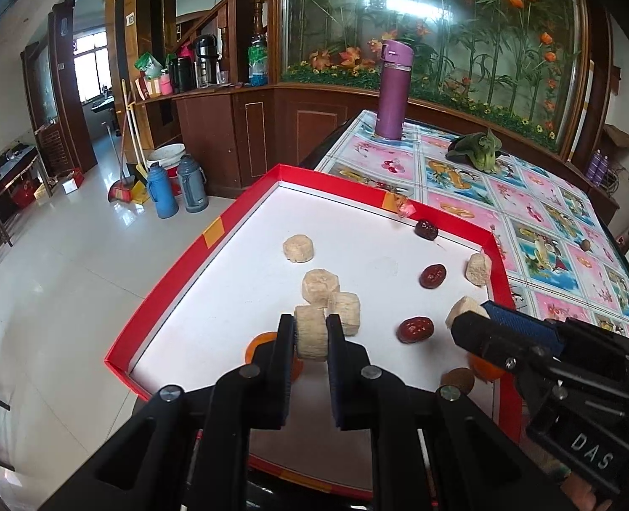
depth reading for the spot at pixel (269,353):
91 millimetres
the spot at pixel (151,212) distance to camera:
1512 millimetres
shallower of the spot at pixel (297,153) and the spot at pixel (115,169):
The spot at pixel (297,153)
